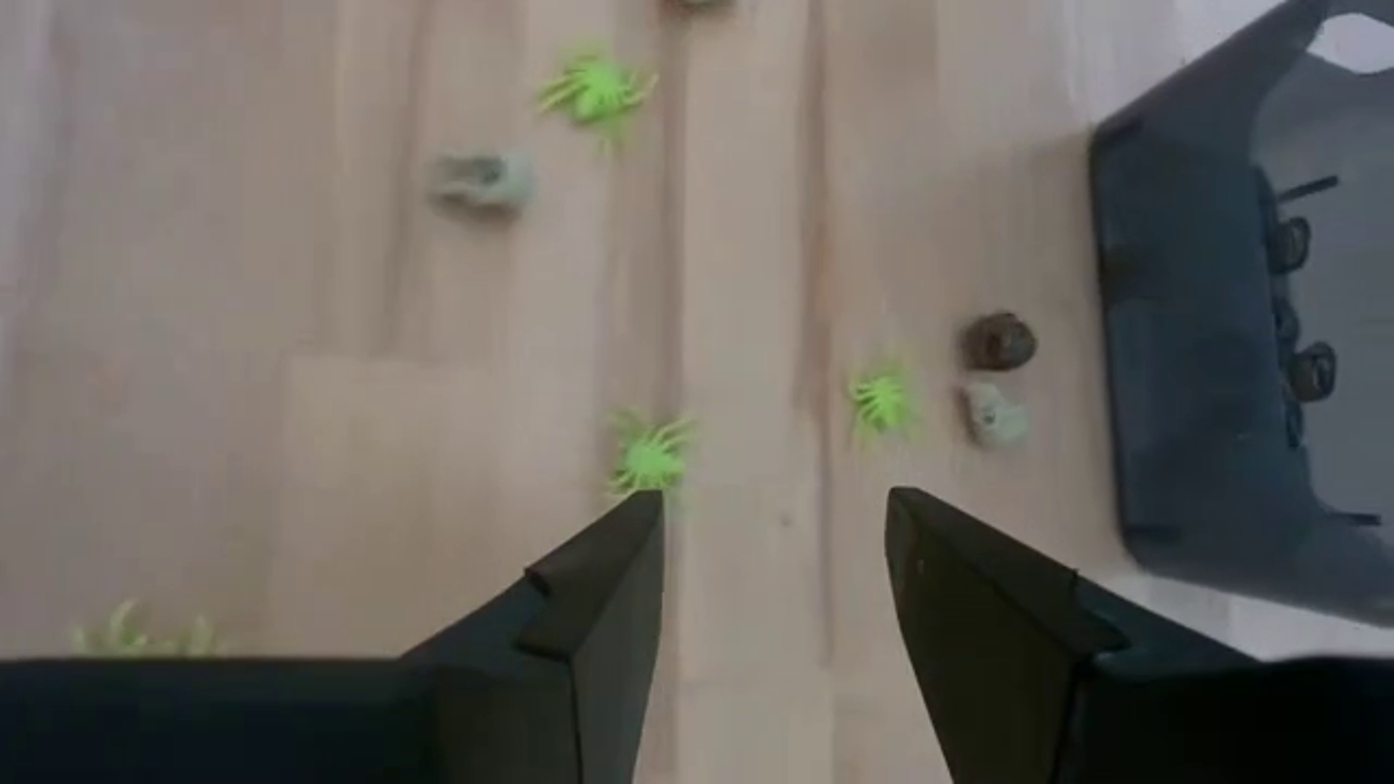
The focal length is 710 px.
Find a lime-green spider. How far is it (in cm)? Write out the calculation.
Position in the image: (650, 469)
Edge pixels: (620, 453), (683, 459)
Size in pixels = sqrt((683 - 620)^2 + (459 - 453)^2) = 63 px
Real size: about 1.7 cm
Distance from the camera = focal length * real size / size in pixels = 710 * 1.7 / 63 = 19.2 cm
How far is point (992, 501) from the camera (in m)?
0.233
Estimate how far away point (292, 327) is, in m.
0.154
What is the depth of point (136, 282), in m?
0.143
